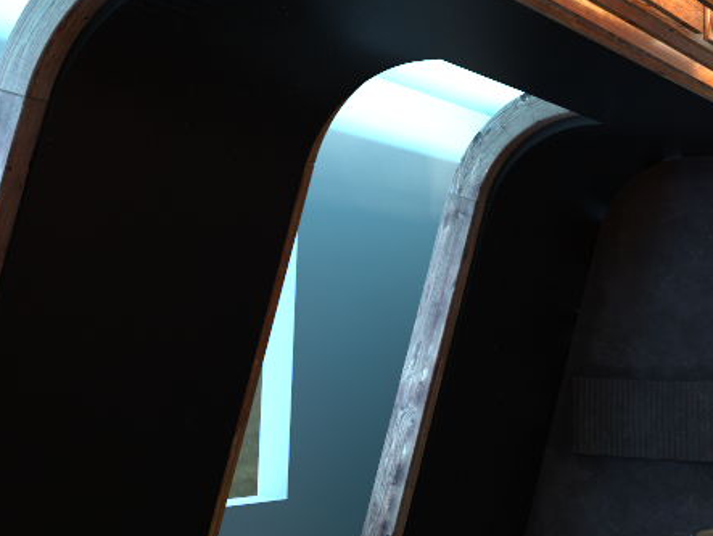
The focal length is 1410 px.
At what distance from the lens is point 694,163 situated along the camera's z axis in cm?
856

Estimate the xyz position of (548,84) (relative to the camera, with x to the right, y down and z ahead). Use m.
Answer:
(0.85, -0.81, 6.21)

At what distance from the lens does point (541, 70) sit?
19.3 feet

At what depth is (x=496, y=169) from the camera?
7.50 metres

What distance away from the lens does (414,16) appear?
197 inches

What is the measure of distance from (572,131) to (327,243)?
1746mm

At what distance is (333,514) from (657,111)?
3139 mm

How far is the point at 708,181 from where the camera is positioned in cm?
851

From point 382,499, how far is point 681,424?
1.98 m

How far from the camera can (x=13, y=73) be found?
15.4ft

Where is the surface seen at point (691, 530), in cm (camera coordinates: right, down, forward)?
(192, 147, 848)

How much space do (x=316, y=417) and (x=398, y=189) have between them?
5.41 ft

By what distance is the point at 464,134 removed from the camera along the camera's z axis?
32.6 feet

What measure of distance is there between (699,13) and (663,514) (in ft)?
15.1

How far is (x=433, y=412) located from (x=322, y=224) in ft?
4.52

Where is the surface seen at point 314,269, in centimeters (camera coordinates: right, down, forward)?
(-24, 0, 831)

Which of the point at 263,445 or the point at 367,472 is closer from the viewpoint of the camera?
the point at 263,445

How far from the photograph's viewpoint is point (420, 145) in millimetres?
9400

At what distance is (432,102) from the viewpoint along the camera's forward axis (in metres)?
9.54
